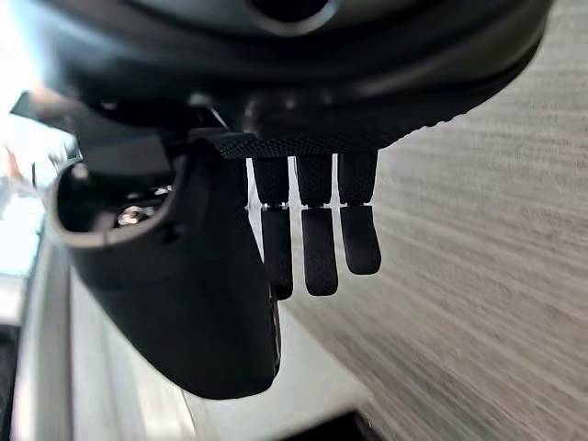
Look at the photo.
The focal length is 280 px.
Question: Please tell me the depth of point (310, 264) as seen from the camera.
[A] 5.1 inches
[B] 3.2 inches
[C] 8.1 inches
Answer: [A] 5.1 inches

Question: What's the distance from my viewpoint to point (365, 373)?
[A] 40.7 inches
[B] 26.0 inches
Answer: [B] 26.0 inches

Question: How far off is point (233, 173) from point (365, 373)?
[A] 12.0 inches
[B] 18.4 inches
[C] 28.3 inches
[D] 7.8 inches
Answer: [C] 28.3 inches

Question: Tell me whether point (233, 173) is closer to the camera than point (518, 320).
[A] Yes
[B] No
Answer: [A] Yes

